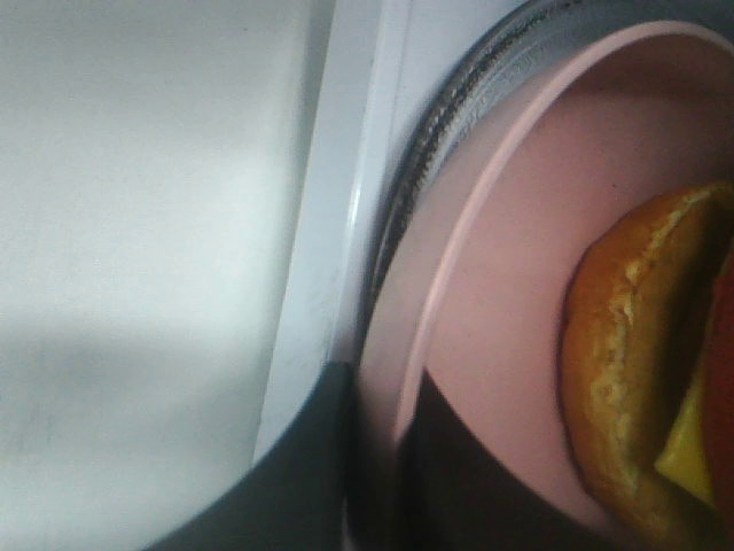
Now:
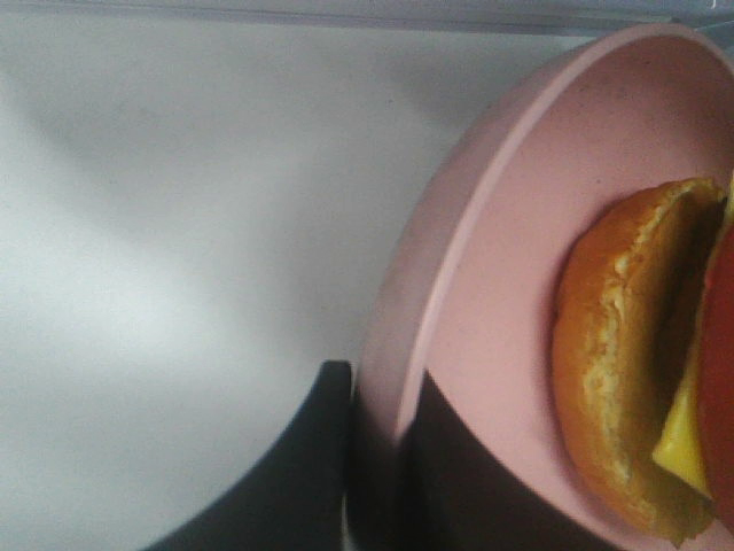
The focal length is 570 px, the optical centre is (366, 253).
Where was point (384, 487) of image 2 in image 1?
on the gripper
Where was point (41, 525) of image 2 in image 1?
out of view
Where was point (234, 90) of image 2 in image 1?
out of view
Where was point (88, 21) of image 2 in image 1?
out of view
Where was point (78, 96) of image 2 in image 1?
out of view
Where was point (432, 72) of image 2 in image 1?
out of view
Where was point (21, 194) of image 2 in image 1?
out of view
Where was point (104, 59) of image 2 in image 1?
out of view
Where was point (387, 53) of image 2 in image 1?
out of view
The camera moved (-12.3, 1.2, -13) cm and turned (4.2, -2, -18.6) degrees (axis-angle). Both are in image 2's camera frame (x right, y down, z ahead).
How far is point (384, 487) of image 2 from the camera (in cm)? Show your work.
Match in image 1: it moves with the camera, so can't triangulate
Depth by eye ~ 8.8 cm
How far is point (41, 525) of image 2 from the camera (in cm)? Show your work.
Match in image 1: out of view, so can't triangulate
Depth by eye ~ 19.6 cm
